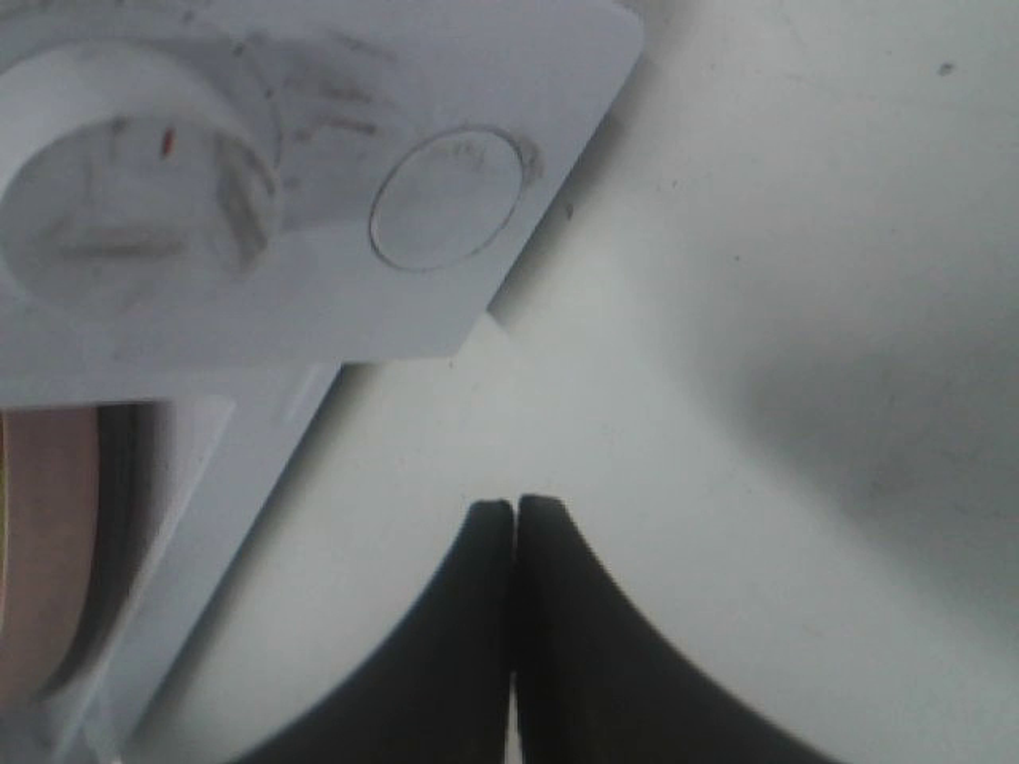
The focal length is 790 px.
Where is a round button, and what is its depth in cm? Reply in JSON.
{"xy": [448, 199], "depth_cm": 16.1}
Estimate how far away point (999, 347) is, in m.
0.136
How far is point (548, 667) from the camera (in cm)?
7.9
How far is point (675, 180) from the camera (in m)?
0.177
